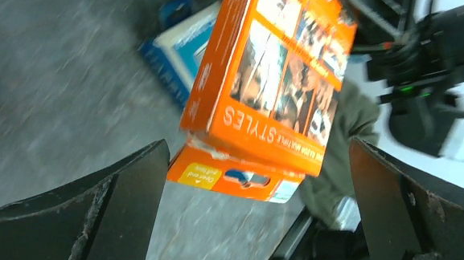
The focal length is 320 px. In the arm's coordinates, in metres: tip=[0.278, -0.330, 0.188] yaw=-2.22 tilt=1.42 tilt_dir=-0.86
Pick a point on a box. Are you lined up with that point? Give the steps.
Box: at (263, 99)
Spot straight below the gripper: (245, 150)
Offset right in the image ≈ 0.001 m
Offset up in the image ≈ 0.025 m
Image right, in the arm's axes = (cos(yaw), sin(yaw)) = (cos(-2.22), sin(-2.22)) = (-0.605, -0.797)
Image up, in the arm's axes = (-sin(yaw), cos(yaw)) = (0.797, -0.605)
Move = offset right * image right + offset up * image up = 0.001 * (-0.605, -0.797) + 0.025 * (0.797, -0.605) = (0.019, -0.016) m
Target = tip + move = (0.278, -0.330) + (0.019, -0.016) = (0.297, -0.346) m
Length of the move = sqrt(0.019^2 + (-0.016)^2) = 0.025 m
Lined up (within 0.02 m)? 0.025 >= 0.02, so no
